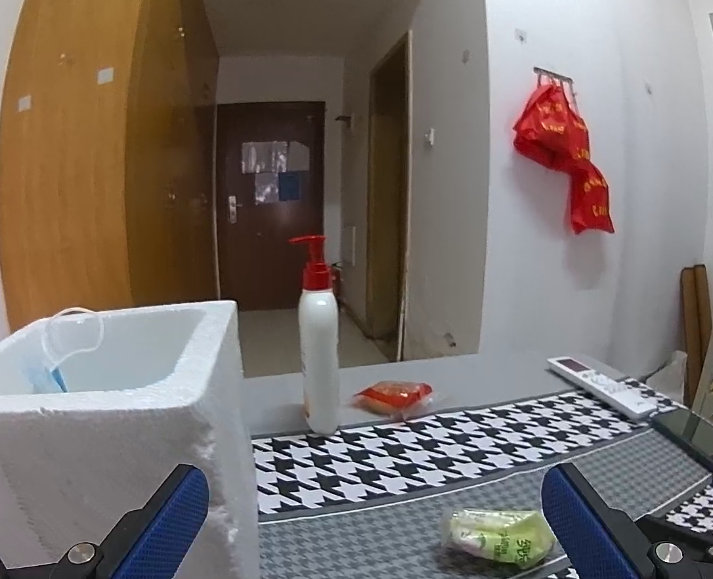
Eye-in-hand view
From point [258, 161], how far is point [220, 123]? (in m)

0.55 meters

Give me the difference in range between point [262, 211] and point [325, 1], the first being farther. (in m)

1.33 meters

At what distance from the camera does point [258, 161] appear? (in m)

3.65 meters

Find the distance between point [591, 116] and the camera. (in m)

1.41 meters

